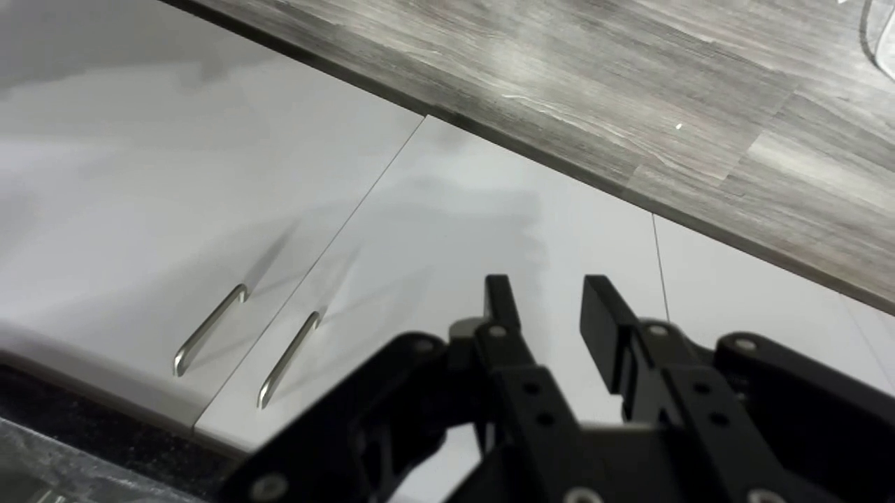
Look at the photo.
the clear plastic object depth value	15.7 inches
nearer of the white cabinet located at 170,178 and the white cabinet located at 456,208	the white cabinet located at 170,178
